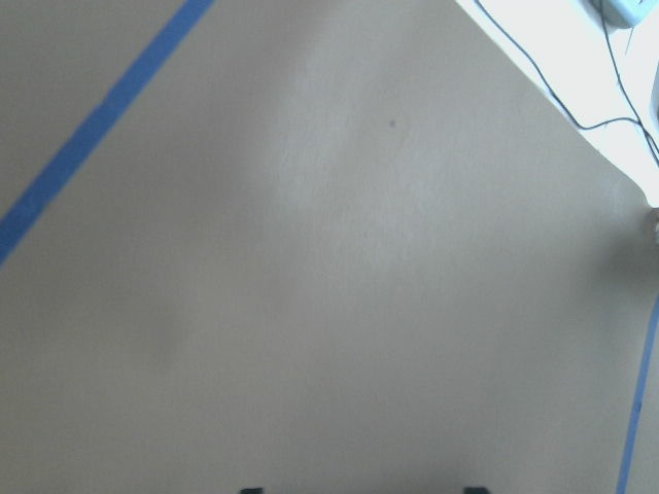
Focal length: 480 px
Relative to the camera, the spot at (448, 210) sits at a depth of 29.8 cm.
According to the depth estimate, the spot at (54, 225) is 19.5 cm from the camera.
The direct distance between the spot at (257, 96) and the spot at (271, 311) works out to 11.1 cm.
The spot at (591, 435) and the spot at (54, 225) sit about 34.6 cm from each other.
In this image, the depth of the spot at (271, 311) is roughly 23.3 cm.
